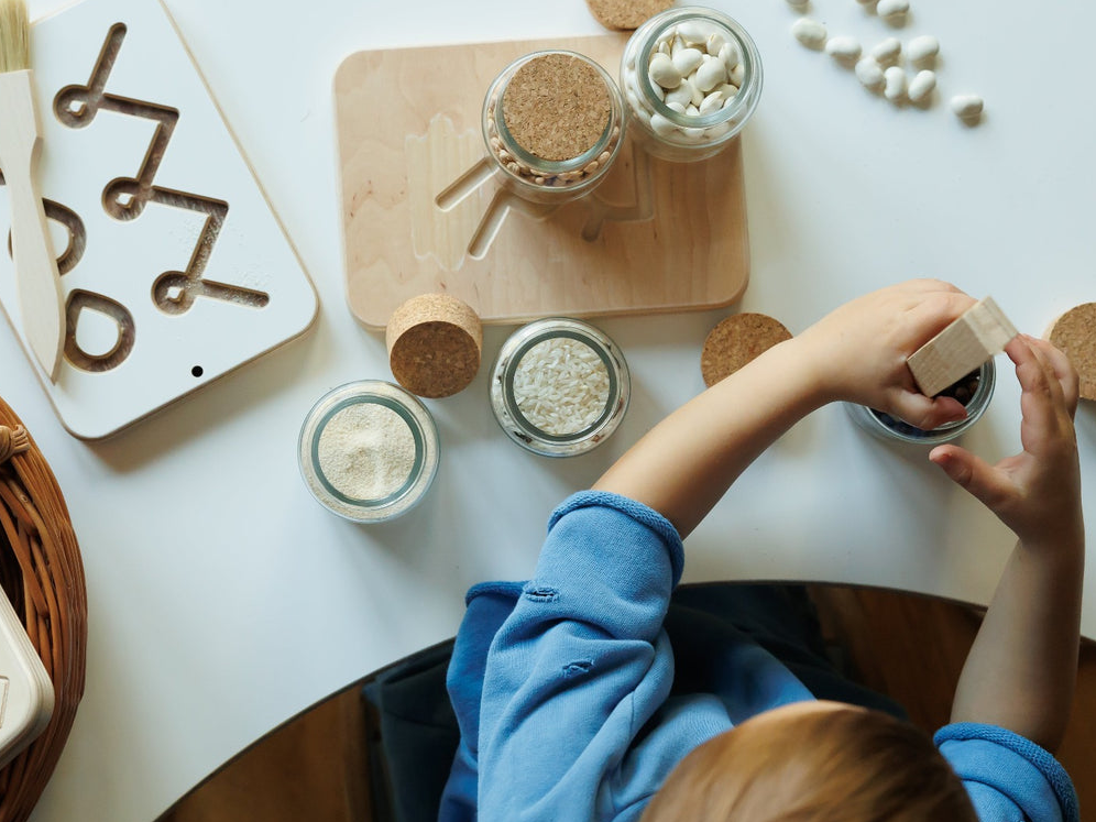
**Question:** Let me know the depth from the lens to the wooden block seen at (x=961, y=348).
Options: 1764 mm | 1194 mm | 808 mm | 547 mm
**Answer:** 547 mm

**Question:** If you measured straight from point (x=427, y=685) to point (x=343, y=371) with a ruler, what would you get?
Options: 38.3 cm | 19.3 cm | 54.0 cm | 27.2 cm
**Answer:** 19.3 cm

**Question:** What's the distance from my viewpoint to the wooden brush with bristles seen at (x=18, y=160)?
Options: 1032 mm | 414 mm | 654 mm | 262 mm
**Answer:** 654 mm

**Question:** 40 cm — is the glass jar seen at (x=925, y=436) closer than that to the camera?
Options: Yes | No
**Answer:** No

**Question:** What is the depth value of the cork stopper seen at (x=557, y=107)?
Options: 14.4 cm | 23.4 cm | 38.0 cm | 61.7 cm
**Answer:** 61.7 cm

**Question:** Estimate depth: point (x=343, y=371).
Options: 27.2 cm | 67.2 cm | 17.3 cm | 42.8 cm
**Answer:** 67.2 cm

